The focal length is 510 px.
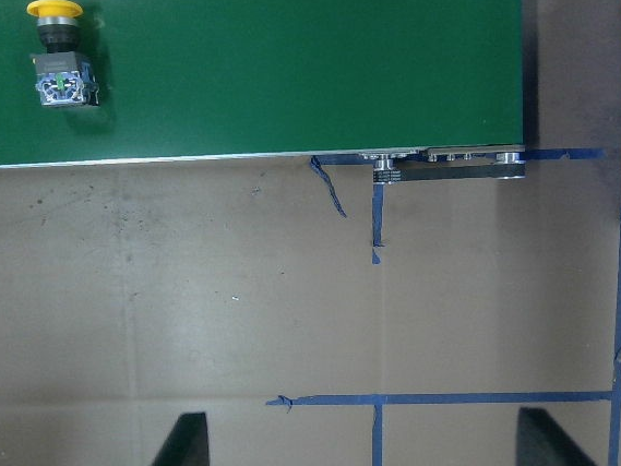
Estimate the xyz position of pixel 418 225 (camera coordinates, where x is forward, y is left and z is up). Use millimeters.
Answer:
(489, -105, 7)

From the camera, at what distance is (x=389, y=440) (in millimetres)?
510

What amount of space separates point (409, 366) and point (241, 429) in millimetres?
182

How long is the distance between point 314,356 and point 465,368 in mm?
150

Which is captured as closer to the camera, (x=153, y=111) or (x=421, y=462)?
(x=153, y=111)

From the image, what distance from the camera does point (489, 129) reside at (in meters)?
0.408

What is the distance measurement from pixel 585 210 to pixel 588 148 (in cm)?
5.8

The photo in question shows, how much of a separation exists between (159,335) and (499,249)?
345 millimetres

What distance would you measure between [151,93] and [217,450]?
1.157 ft

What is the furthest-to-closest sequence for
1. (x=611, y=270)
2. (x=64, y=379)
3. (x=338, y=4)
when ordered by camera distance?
(x=64, y=379) → (x=611, y=270) → (x=338, y=4)

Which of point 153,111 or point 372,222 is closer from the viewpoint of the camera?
point 153,111

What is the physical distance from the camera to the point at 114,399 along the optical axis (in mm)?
518

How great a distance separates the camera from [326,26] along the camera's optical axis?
0.408m

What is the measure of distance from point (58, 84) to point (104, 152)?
2.38 inches

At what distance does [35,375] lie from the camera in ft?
1.702

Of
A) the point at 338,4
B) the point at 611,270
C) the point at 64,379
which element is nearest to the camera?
the point at 338,4

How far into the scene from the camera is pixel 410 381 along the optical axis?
1.652 feet

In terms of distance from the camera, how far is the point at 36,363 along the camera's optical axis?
518 millimetres

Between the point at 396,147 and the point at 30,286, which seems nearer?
the point at 396,147

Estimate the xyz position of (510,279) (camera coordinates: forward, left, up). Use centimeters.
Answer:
(49.0, -19.5, -4.6)

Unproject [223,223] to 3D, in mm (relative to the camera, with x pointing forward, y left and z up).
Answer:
(497, 85, 10)

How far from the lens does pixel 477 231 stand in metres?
0.487

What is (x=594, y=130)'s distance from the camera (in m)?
0.474
